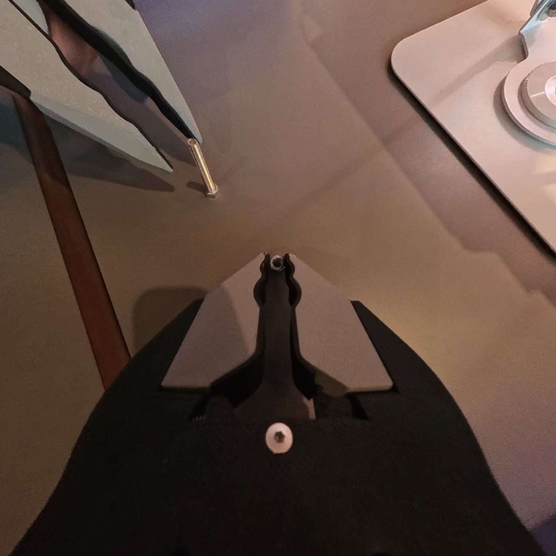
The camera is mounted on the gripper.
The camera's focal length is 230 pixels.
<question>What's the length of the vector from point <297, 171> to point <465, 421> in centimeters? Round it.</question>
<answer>Approximately 17 cm</answer>
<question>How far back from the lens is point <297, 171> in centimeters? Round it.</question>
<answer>Approximately 17 cm</answer>
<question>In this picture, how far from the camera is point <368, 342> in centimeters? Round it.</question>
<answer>Approximately 8 cm</answer>
